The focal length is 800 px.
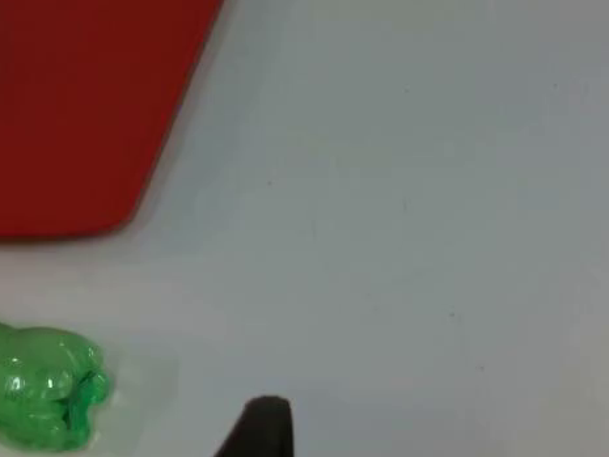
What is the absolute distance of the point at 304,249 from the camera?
494 mm

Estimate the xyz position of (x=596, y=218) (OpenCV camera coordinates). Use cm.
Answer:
(18.2, -0.7, 49.5)

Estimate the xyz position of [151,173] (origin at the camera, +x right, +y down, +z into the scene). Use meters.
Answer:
(-0.103, -0.037, 0.542)

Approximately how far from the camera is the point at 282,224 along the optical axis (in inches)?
20.03

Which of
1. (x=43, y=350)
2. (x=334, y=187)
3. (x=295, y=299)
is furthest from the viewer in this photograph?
(x=334, y=187)

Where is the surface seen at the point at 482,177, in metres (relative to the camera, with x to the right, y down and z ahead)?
(0.118, -0.034, 0.524)

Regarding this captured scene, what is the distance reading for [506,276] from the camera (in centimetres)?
47.1

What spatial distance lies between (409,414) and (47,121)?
0.338 m

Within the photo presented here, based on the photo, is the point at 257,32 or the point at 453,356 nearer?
the point at 453,356

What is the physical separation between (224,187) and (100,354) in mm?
157

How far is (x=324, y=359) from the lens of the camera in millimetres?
443

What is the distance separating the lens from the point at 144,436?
42.0cm

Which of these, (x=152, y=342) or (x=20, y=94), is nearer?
(x=152, y=342)

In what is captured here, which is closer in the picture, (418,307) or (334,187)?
(418,307)

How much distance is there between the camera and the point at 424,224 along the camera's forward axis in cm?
50.1

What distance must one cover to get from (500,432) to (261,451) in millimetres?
342

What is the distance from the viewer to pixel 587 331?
0.444 metres

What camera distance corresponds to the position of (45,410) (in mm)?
392

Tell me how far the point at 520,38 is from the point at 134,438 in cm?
41.0

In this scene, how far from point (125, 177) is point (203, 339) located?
14.5 cm

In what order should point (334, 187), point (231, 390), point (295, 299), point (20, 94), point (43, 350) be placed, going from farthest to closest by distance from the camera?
point (20, 94)
point (334, 187)
point (295, 299)
point (231, 390)
point (43, 350)

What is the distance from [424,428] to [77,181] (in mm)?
285

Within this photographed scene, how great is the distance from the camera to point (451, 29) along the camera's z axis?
62.7 centimetres
